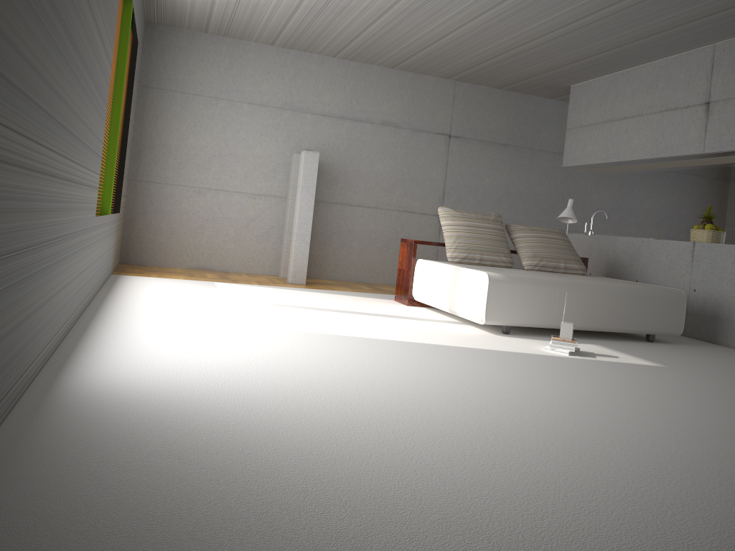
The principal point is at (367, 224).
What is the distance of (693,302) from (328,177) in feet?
15.9

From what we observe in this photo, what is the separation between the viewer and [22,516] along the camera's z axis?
155cm

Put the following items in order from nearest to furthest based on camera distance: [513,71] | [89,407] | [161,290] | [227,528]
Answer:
[227,528]
[89,407]
[161,290]
[513,71]

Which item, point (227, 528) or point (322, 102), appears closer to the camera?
point (227, 528)

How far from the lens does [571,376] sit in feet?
13.0

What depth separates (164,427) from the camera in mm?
2278

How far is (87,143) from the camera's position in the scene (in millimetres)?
3625

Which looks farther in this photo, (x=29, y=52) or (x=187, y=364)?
(x=187, y=364)

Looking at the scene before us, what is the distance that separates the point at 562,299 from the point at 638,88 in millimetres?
3628

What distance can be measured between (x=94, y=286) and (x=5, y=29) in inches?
145

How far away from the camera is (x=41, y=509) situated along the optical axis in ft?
5.23

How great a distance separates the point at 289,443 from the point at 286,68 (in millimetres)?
7205

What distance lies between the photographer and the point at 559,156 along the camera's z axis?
10.2 meters

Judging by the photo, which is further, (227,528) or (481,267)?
(481,267)

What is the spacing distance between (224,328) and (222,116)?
190 inches

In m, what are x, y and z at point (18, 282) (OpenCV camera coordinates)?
(-1.18, 0.20, 2.15)

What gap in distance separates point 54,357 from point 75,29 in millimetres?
1553

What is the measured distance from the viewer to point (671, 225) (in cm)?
1090

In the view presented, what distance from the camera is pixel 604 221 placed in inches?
412

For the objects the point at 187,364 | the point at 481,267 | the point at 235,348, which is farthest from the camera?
the point at 481,267

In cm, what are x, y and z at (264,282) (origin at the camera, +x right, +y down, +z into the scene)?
(-126, 70, 774)

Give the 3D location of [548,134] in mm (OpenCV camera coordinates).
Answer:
(2872, -1436, 10096)

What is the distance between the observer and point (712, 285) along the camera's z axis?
6.49 metres
